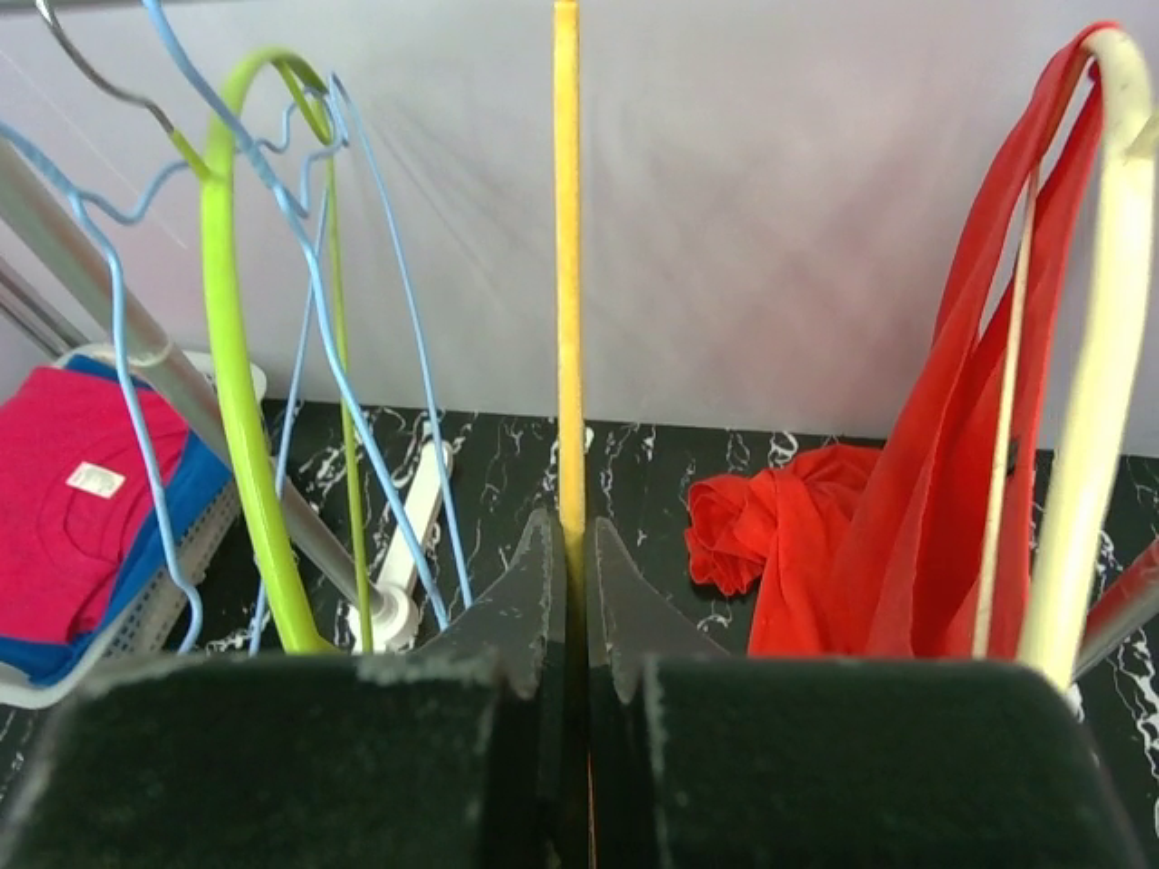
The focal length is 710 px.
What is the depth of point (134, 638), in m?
0.61
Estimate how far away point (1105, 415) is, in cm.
17.0
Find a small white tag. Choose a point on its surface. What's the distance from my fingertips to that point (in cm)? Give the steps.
Where the fingertips would meet: at (578, 534), depth ~ 14.9 cm
Small white tag: at (98, 480), depth ~ 65.1 cm
Forward = object depth - fingertip depth = 65.1 - 14.9 = 50.2 cm
Right of the fingertips ~ -45.1 cm
Down from the fingertips ~ 1.6 cm
Distance = sqrt(forward**2 + right**2 + down**2) = sqrt(50.2**2 + (-45.1)**2 + 1.6**2) = 67.5 cm
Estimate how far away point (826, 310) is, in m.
0.57
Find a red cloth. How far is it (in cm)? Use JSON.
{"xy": [66, 538], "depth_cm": 61.2}
